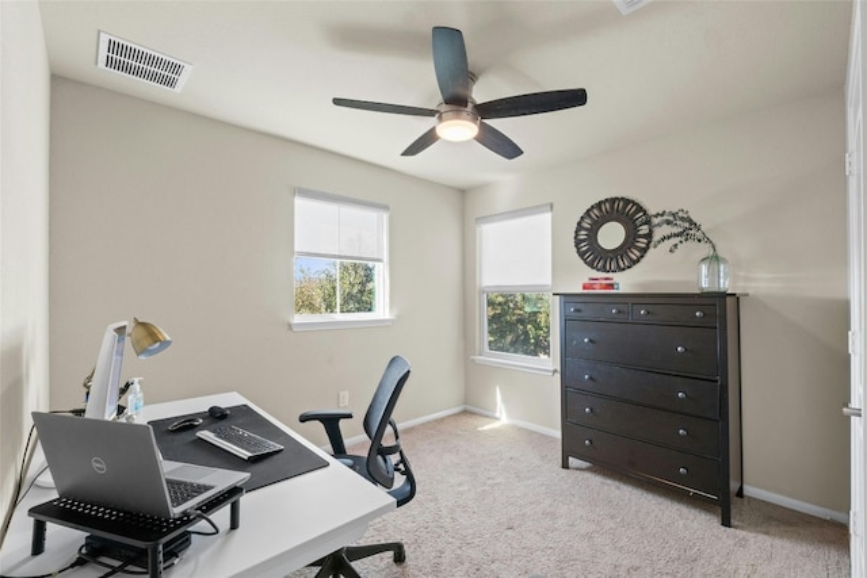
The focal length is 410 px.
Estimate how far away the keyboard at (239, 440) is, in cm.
156.5
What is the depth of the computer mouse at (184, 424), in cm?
178.2
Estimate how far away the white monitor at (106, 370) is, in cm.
116.5
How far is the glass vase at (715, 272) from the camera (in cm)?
257.2
